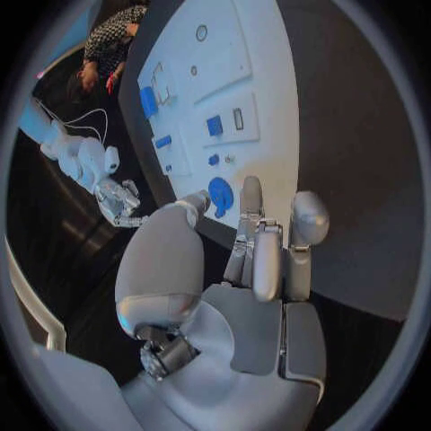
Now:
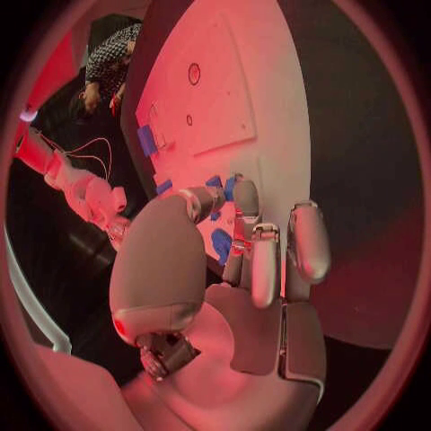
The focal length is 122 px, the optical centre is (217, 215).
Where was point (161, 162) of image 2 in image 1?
[161, 117]
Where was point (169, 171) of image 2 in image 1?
[169, 125]
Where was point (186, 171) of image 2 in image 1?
[186, 121]
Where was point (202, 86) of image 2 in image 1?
[208, 41]
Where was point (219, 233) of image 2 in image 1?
[217, 181]
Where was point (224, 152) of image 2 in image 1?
[224, 93]
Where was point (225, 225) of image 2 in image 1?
[223, 171]
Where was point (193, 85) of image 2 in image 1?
[200, 42]
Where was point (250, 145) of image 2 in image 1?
[247, 84]
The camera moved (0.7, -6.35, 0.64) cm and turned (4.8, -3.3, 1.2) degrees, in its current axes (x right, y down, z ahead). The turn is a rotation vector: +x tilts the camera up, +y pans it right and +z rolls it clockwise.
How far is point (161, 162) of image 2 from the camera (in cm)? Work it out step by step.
Same point in image 1: (161, 117)
Lens distortion: too large to triangulate
Estimated depth ≈ 28.0 cm
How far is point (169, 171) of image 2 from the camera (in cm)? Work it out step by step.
Same point in image 1: (169, 125)
Lens distortion: too large to triangulate
Estimated depth ≈ 26.7 cm
